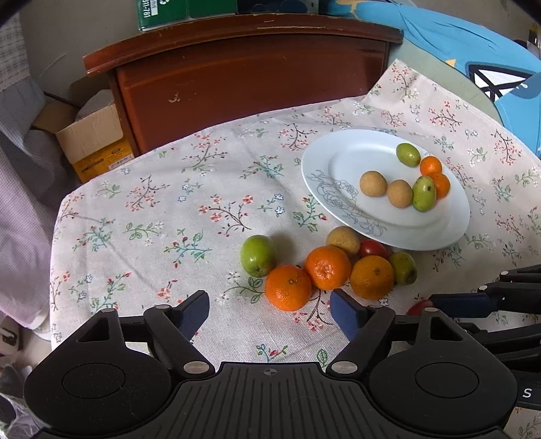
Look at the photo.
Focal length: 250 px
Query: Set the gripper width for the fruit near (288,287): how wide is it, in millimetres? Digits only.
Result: 32
